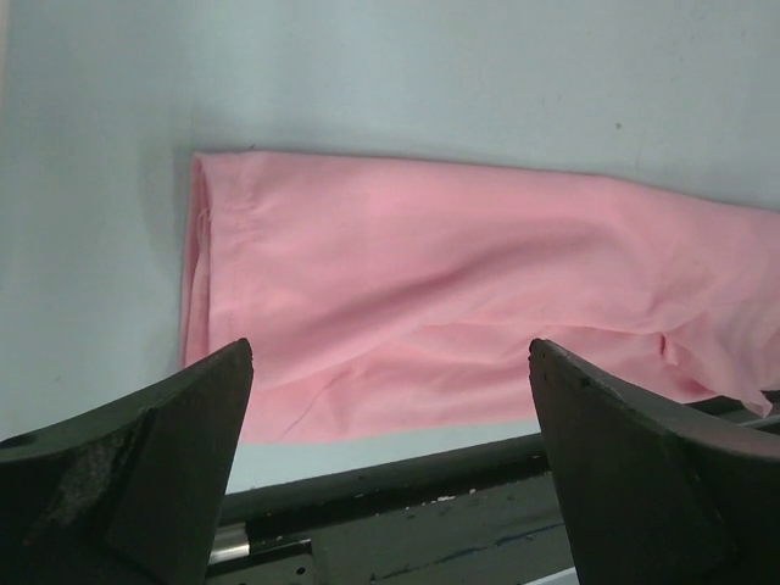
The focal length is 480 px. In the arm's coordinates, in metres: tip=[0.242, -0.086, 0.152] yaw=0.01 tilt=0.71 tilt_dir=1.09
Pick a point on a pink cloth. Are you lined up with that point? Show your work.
Pink cloth: at (391, 287)
Going straight down, the gripper lands at: (302, 269)
Gap right in the picture ≈ 0.054 m
Gap up in the picture ≈ -0.016 m
Picture right, in the arm's axes = (cos(yaw), sin(yaw)) = (cos(0.01), sin(0.01)) = (1.000, 0.010)
Picture up, in the arm's axes = (-sin(yaw), cos(yaw)) = (-0.010, 1.000)
Move = gap right × picture right + gap up × picture up = 0.054 × (1.000, 0.010) + (-0.016) × (-0.010, 1.000) = (0.054, -0.015) m
Goal = tip + move = (0.242, -0.086) + (0.054, -0.015) = (0.296, -0.101) m
Distance to move = √(0.054² + (-0.015)²) = 0.056 m
Lined up (within 0.02 m)? 0.056 ≥ 0.02, so no
